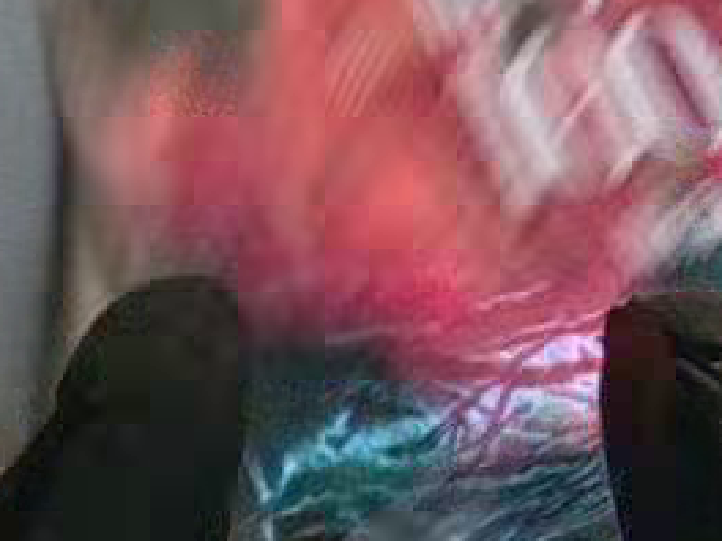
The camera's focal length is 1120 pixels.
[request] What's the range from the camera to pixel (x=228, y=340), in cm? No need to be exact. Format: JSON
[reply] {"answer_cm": 9}
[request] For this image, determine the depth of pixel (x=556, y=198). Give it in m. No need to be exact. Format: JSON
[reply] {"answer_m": 0.16}
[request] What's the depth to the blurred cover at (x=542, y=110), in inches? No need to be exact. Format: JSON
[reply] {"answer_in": 7}
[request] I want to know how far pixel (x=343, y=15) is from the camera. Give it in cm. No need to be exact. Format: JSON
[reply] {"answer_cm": 17}
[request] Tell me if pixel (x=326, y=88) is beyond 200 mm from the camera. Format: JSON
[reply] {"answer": false}
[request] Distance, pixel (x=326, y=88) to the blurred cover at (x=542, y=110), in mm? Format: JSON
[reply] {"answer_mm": 33}
